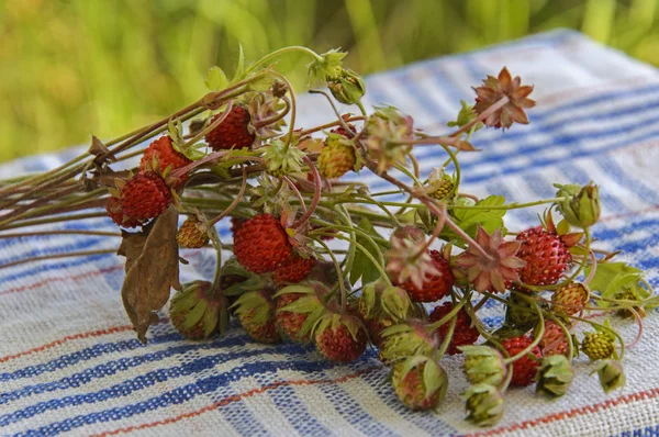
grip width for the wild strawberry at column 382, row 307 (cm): 1.0
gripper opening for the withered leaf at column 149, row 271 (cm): 1.5
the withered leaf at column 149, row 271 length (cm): 3.1
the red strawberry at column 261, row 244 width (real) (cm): 1.3
